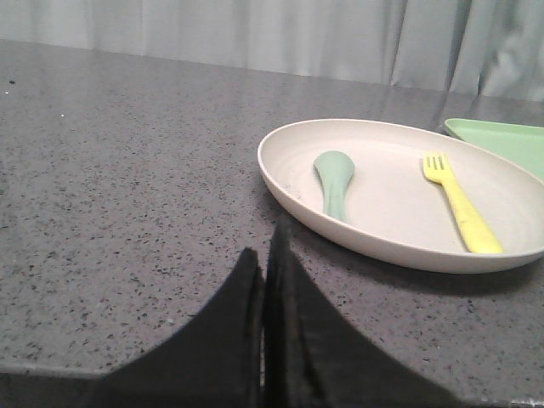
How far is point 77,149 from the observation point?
1.181ft

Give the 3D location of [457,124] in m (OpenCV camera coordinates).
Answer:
(0.237, -0.078, 0.538)

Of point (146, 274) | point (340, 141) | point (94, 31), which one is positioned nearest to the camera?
point (146, 274)

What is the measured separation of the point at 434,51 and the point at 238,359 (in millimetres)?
771

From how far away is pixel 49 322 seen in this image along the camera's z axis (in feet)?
0.62

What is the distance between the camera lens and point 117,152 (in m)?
0.36

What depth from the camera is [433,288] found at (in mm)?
243

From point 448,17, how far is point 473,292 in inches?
23.61

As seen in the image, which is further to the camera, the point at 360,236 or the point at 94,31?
the point at 94,31

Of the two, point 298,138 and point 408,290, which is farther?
point 298,138

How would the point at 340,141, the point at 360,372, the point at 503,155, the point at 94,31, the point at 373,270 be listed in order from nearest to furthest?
the point at 360,372 < the point at 373,270 < the point at 340,141 < the point at 503,155 < the point at 94,31

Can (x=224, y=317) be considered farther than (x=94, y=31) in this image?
No

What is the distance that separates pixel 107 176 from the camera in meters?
0.32

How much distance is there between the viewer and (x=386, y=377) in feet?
0.21

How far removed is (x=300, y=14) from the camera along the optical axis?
2.324ft

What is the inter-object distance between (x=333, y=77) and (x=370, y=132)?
365mm

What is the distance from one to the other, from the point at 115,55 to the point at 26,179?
1.562ft

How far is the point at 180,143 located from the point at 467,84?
1.940 feet

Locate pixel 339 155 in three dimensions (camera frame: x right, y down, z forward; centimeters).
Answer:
(5.8, -2.6, 36.1)

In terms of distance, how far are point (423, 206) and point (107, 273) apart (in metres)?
0.24

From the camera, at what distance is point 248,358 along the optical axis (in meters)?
0.07

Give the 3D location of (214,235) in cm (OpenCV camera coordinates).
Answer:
(-3.7, 3.2, 26.7)

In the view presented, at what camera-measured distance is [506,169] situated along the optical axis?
367mm
